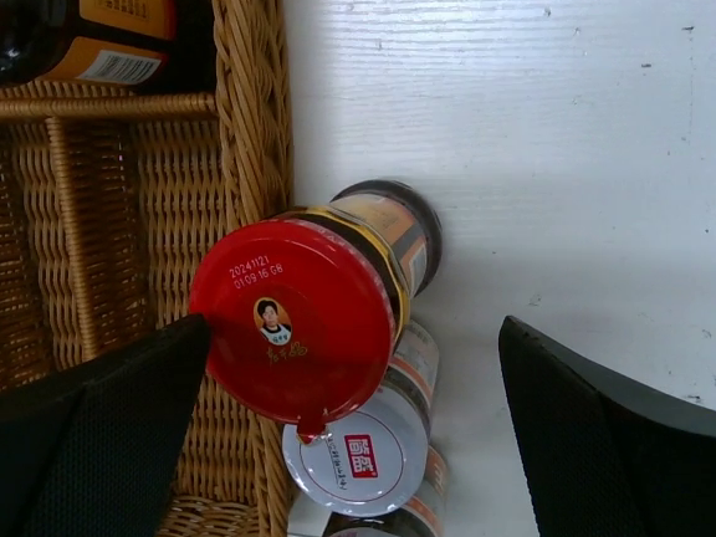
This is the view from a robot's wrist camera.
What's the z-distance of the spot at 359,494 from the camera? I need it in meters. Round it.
0.20 m
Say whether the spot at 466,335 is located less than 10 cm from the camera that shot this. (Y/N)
N
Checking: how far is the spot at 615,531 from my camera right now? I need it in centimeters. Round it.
8 cm
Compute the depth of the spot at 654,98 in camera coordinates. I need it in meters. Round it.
0.22 m
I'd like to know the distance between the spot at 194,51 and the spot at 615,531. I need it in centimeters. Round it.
24 cm
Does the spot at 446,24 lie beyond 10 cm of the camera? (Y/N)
Y
